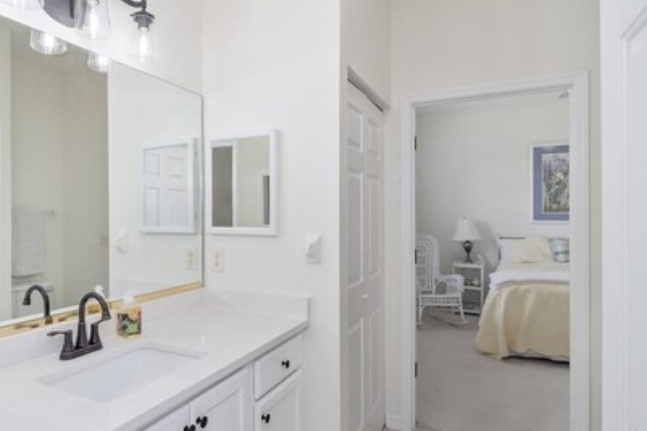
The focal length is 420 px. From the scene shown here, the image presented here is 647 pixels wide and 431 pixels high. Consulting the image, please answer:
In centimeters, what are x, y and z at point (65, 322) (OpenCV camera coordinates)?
(-92, 38, 138)

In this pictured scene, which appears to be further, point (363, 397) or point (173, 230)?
point (363, 397)

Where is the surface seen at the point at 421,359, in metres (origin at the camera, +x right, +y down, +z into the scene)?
(0.86, 1.32, 4.09)

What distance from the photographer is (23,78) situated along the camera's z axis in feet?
4.29

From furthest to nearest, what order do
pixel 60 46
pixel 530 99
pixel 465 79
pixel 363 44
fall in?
pixel 530 99 > pixel 465 79 > pixel 363 44 > pixel 60 46

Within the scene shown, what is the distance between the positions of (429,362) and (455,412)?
37.9 inches

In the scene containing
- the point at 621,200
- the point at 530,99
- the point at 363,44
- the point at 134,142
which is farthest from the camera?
the point at 530,99

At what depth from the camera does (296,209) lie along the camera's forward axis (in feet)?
6.42

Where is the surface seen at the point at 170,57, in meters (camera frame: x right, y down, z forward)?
(-0.74, -0.75, 1.93)

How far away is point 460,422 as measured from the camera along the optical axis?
9.58 feet

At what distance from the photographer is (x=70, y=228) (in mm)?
1477

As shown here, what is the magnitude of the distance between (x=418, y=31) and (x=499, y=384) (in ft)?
8.87

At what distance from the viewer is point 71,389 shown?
1214 millimetres

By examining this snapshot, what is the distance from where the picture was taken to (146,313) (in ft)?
5.70

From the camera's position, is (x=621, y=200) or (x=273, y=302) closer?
(x=621, y=200)

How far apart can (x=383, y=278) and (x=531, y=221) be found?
13.1 feet

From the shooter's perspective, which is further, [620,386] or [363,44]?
[363,44]

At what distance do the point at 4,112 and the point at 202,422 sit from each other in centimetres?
118

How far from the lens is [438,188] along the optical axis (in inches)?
255

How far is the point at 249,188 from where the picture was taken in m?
2.04

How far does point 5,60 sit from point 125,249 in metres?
0.84

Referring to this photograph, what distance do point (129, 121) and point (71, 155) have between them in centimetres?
33

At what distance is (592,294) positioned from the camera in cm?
249
